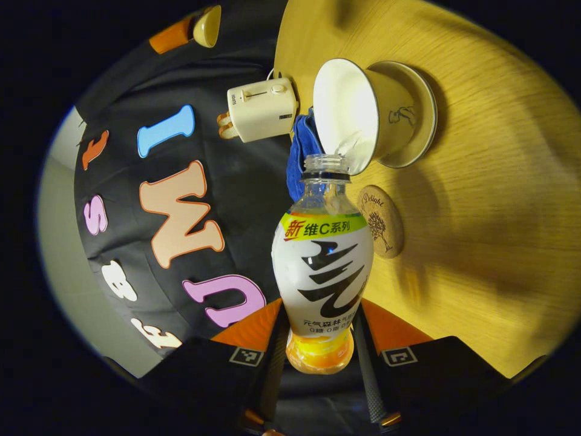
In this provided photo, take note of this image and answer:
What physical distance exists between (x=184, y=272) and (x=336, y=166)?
72.5 cm

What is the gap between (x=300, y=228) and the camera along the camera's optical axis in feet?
0.282

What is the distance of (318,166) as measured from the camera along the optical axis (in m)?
0.094

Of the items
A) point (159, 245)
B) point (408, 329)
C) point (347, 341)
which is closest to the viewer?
point (408, 329)

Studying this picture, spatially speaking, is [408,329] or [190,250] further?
[190,250]

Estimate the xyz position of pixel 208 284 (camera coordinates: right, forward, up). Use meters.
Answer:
(-0.308, 0.626, -0.267)

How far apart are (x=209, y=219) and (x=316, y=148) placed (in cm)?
49.4

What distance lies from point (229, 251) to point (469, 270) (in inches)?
25.48

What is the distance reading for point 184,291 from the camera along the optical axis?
621 mm

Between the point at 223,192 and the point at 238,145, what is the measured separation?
200mm

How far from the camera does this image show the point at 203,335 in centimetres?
62.3

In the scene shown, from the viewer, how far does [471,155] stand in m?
0.065

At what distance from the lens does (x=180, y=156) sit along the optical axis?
0.633 m

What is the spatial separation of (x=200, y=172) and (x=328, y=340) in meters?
0.695

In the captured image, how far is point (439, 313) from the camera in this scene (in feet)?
0.383

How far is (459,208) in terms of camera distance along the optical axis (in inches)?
3.38

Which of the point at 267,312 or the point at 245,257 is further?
the point at 245,257

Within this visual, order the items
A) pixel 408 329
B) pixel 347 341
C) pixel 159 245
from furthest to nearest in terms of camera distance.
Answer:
pixel 159 245
pixel 347 341
pixel 408 329

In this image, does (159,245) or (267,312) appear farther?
(159,245)

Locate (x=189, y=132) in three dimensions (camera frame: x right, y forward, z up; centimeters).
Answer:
(-41.5, 62.0, 37.5)

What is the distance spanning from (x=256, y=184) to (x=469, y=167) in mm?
623

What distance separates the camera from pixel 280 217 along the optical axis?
0.647 m

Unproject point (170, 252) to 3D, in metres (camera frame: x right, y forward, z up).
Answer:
(-0.457, 0.618, -0.139)
